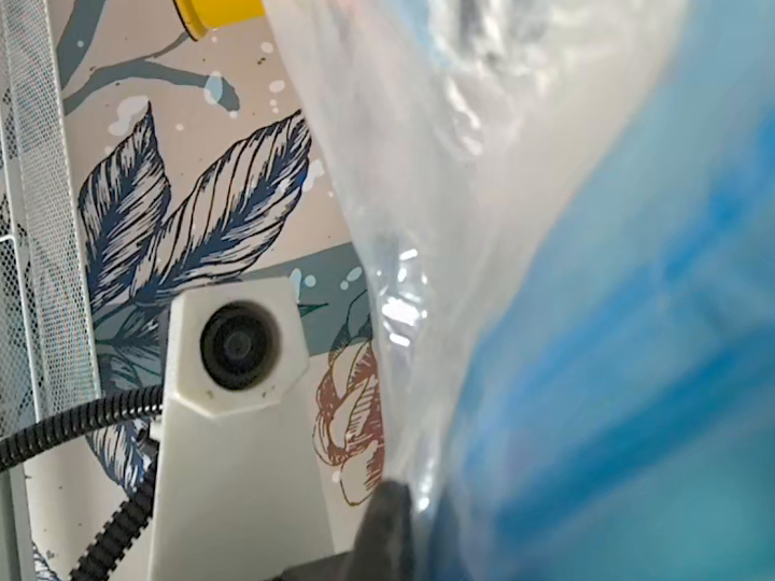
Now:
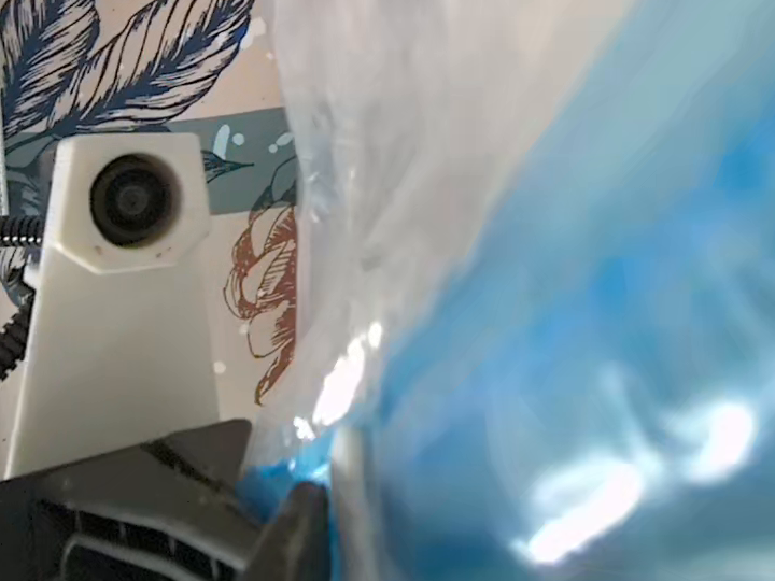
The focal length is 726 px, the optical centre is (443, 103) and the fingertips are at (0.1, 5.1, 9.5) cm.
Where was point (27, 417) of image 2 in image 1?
[158, 564]
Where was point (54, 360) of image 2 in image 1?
[179, 506]
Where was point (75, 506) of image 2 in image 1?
out of view
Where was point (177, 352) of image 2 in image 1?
[286, 487]
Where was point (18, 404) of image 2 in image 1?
[149, 553]
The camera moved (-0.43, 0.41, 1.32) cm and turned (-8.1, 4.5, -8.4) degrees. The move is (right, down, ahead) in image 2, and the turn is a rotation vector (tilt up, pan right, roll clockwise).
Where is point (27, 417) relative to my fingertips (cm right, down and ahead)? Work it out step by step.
In image 1: (158, 564)
Lens distortion: small, but non-square pixels can throw off triangulation
Depth by eye ≈ 17.8 cm
Right of the camera ≈ -10.2 cm
Down from the camera ≈ 7.2 cm
From the fingertips = (right, down, depth) - fingertips = (-10.2, 7.2, 17.8) - (0.1, 5.1, 9.5) = (-10.3, 2.1, 8.3) cm
Between the fingers? no
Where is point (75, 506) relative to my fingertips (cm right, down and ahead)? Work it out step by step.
In image 1: out of view, so can't triangulate
Depth by eye ≈ 14.2 cm
Right of the camera ≈ -7.2 cm
Down from the camera ≈ 7.4 cm
From the fingertips = (right, down, depth) - fingertips = (-7.2, 7.4, 14.2) - (0.1, 5.1, 9.5) = (-7.3, 2.3, 4.7) cm
Between the fingers? no
